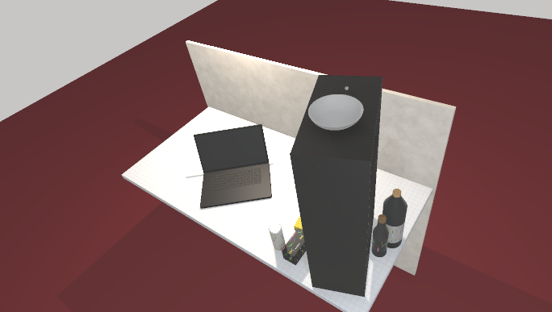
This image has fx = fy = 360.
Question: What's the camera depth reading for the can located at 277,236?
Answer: The depth is 1.46m.

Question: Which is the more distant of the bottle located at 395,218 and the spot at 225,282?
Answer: The spot at 225,282 sits farther back.

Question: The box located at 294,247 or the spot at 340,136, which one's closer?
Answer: the spot at 340,136

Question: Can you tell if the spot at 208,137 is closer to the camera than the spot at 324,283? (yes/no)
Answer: no

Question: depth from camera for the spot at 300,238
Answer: 1.49m or so.

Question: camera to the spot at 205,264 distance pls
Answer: It's 2.50m away.

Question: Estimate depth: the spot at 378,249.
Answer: That's 1.41m.

